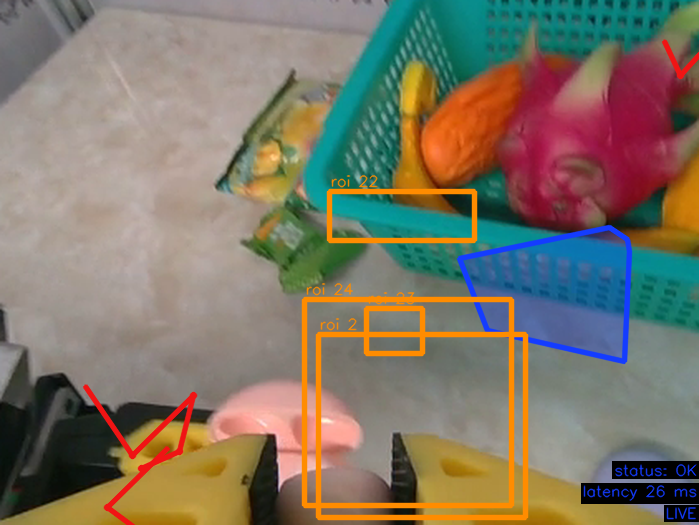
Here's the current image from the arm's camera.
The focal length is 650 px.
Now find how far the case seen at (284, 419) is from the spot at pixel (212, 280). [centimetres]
approximately 28.5 centimeters
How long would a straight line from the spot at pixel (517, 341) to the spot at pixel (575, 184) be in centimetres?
approximately 10.2 centimeters
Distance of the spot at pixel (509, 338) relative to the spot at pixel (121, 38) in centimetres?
approximately 54.8 centimeters
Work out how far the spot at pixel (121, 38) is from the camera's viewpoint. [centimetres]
approximately 70.4 centimeters
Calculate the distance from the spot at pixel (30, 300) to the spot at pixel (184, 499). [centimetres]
approximately 48.6 centimeters
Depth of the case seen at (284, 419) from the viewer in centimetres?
approximately 20.6 centimeters
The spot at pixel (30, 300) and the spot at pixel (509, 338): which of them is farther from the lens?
the spot at pixel (30, 300)
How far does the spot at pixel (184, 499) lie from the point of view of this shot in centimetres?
approximately 7.2 centimeters
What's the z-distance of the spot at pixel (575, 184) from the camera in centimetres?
approximately 36.5 centimeters
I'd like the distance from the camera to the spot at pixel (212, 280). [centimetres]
approximately 47.7 centimeters
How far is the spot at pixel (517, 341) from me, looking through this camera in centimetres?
approximately 40.3 centimeters
